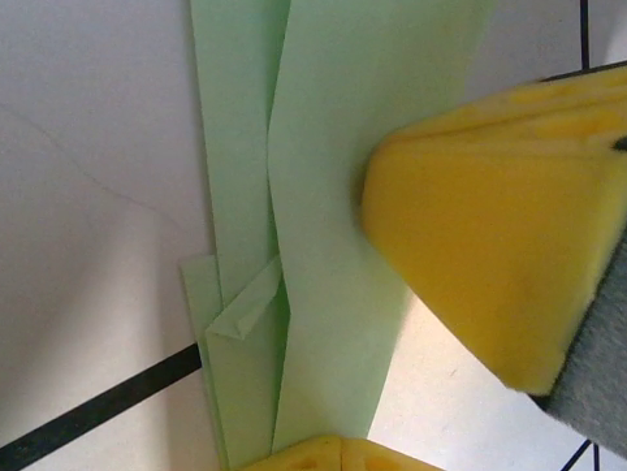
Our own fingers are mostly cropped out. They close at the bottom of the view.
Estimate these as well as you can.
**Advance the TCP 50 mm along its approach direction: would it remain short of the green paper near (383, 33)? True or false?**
false

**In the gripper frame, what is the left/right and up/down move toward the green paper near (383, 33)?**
right by 8 mm, up by 71 mm

